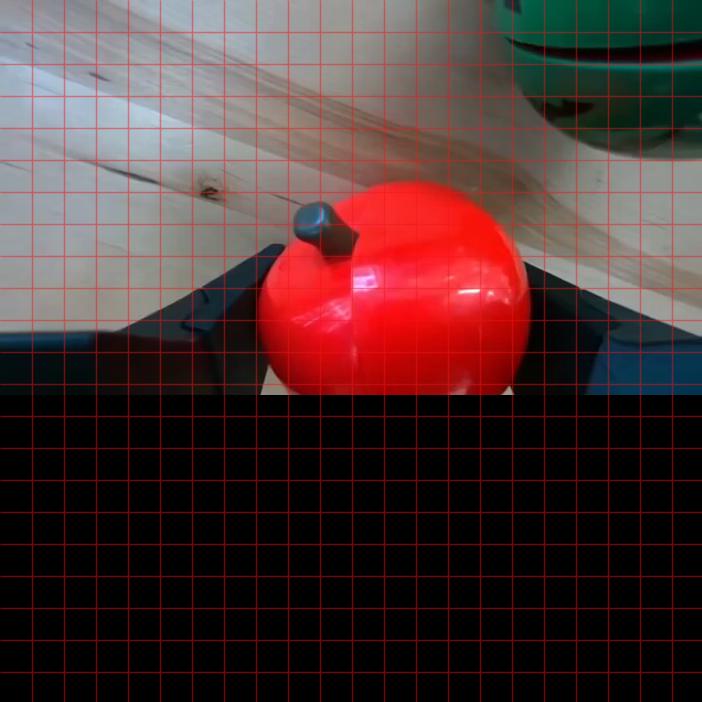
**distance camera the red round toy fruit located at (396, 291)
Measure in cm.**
roughly 6.3 cm

